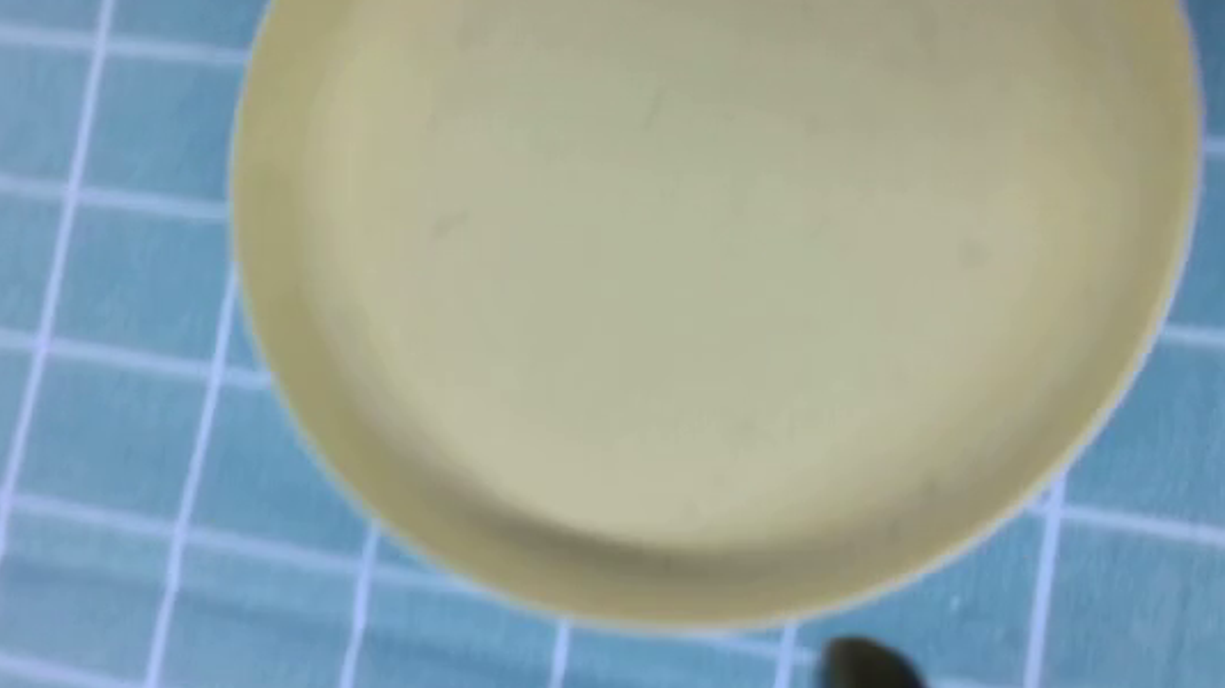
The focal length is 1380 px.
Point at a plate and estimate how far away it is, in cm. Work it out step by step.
Position in the image: (719, 198)
Endpoints: (235, 207), (1196, 207)
Apparent span = 1196 - 235 = 961 px
Actual span ≈ 21.5 cm
Depth = focal length * actual span / apparent span = 1380 * 21.5 / 961 = 30.9 cm
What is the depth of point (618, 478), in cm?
33.0
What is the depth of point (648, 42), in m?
0.342
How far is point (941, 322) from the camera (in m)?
0.314
